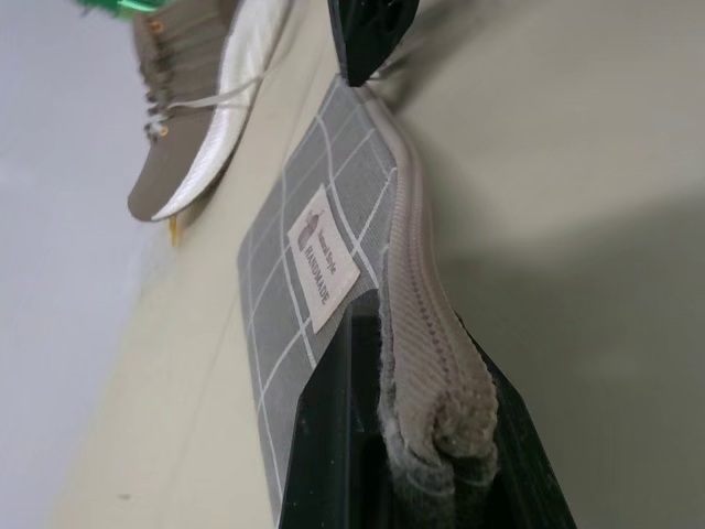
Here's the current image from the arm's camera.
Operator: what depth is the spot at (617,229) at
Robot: roughly 3.5 inches
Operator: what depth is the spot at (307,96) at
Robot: roughly 11.6 inches
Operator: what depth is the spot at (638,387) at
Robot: roughly 3.0 inches
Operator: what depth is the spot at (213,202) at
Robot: roughly 17.3 inches
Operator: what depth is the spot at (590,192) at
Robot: roughly 3.7 inches
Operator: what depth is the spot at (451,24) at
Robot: roughly 6.3 inches
